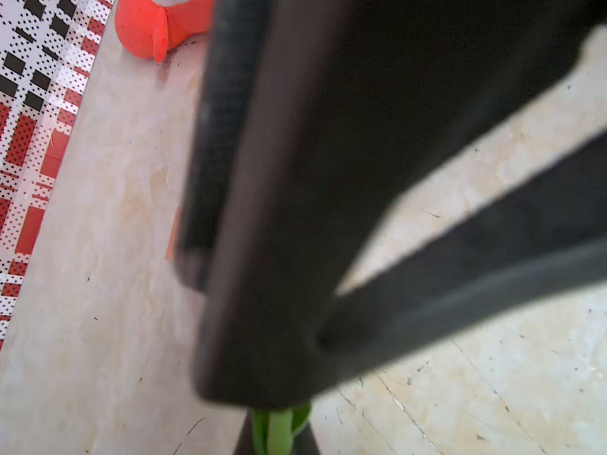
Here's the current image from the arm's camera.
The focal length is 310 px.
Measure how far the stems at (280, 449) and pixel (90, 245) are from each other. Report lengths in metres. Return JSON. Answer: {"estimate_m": 0.394}
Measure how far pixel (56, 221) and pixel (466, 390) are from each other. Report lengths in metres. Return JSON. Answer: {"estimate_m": 0.492}
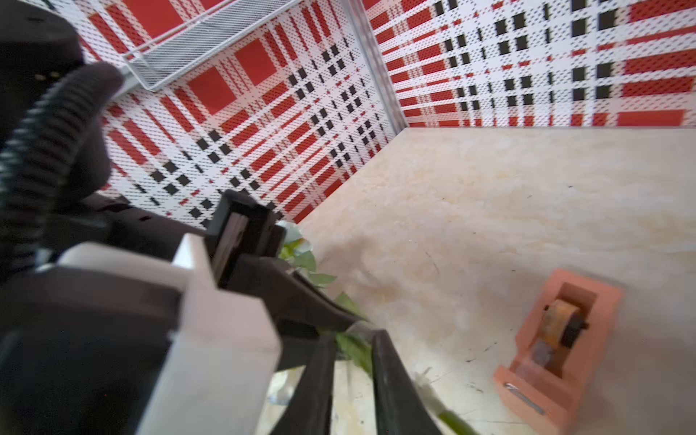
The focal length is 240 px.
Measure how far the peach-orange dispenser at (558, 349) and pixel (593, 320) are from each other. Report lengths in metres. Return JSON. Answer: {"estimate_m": 0.034}
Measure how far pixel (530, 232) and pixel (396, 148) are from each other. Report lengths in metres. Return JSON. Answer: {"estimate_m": 0.430}
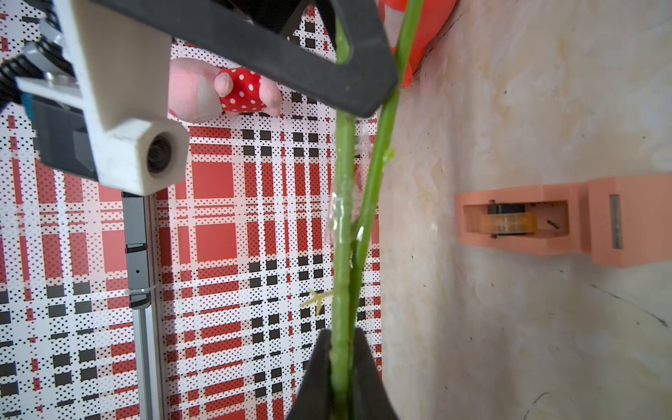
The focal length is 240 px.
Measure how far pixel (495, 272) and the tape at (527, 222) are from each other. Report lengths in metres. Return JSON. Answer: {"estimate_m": 0.103}
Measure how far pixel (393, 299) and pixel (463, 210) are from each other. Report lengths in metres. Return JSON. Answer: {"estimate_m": 0.313}
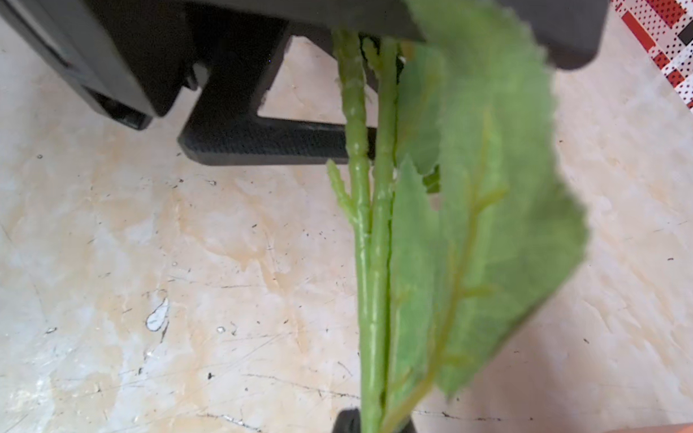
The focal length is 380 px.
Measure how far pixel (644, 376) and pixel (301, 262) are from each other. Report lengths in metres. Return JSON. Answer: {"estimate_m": 0.247}
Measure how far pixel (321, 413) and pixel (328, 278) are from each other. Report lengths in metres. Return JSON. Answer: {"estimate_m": 0.072}
